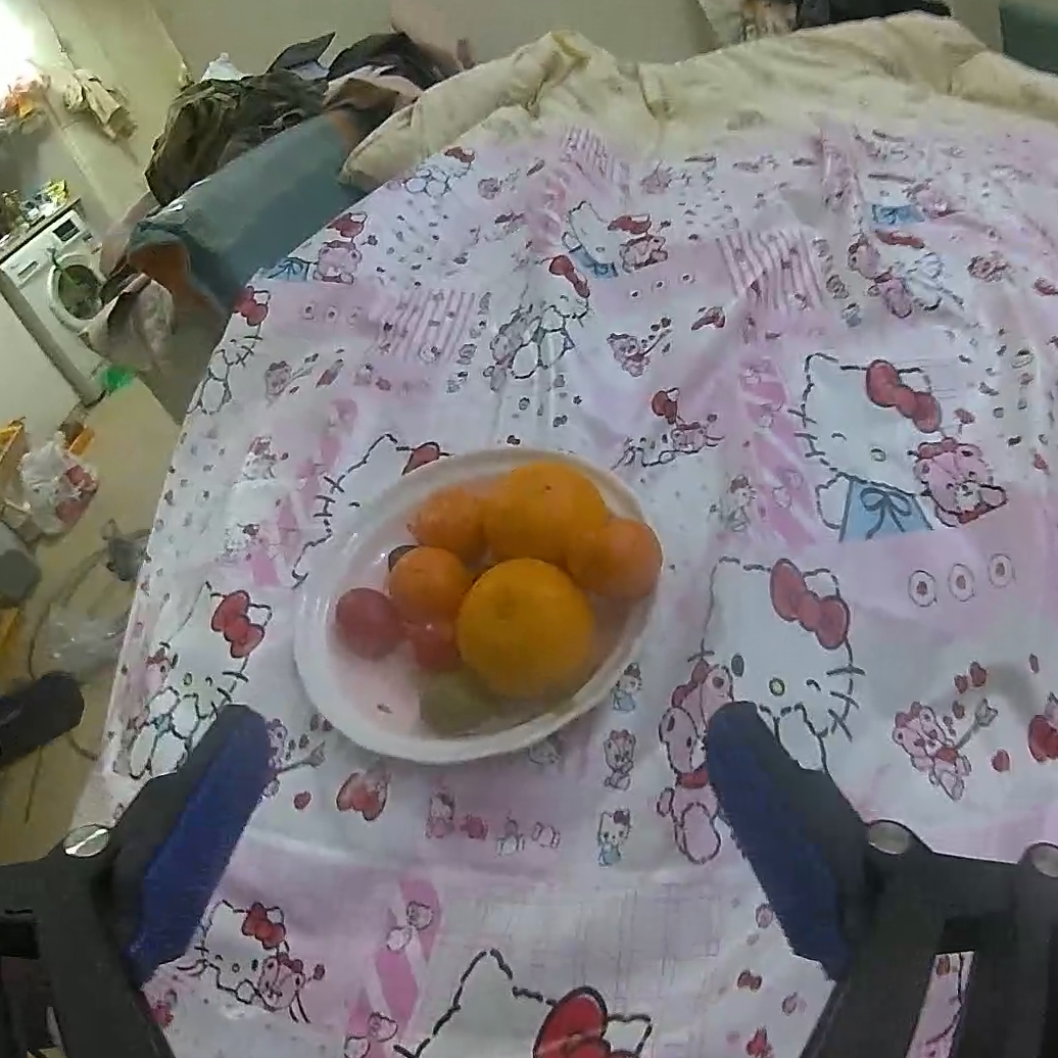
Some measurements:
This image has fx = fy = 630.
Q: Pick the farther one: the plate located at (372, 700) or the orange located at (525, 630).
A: the plate
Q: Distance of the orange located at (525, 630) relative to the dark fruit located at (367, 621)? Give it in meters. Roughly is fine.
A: roughly 0.10 meters
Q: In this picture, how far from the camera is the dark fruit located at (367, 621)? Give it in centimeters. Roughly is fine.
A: roughly 33 centimeters
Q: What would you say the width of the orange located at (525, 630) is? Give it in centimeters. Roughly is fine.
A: roughly 6 centimeters
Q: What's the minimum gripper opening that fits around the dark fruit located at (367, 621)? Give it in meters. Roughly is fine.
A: roughly 0.03 meters
